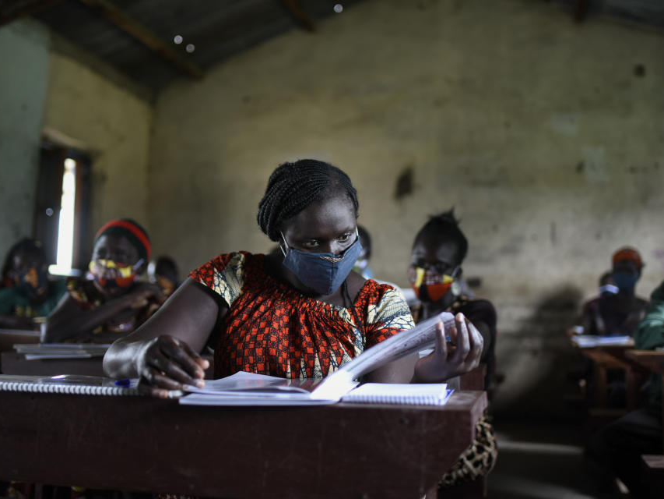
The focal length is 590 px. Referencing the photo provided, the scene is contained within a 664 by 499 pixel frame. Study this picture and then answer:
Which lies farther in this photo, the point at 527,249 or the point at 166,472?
the point at 527,249

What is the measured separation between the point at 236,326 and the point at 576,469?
3.43 metres

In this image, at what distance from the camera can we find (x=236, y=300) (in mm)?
1453

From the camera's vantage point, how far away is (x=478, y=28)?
23.2ft

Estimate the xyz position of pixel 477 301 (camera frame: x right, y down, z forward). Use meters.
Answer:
(0.66, 0.24, 2.70)

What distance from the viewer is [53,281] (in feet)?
16.3

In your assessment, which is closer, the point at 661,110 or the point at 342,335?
the point at 342,335

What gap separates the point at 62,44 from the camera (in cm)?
633

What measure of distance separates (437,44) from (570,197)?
7.93 feet

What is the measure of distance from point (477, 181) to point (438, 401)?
247 inches

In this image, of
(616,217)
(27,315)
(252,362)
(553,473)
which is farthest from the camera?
(616,217)

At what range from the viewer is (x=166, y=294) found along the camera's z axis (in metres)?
3.93

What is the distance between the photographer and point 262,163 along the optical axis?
24.9 feet

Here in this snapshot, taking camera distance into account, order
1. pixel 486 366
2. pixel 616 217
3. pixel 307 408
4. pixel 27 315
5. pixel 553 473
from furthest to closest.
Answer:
pixel 616 217 → pixel 27 315 → pixel 553 473 → pixel 486 366 → pixel 307 408

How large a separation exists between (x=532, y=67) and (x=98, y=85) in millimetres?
5067

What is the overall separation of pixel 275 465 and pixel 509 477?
326 centimetres

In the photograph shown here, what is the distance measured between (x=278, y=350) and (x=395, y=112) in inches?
244

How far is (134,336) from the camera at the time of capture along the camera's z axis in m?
1.27

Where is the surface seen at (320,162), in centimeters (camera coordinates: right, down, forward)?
(-3, -23, 156)

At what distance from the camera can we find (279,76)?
25.1ft

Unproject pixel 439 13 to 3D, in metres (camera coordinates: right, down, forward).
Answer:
(1.31, -2.86, 7.20)

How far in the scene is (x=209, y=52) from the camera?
7.56 metres

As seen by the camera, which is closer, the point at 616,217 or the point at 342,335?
the point at 342,335
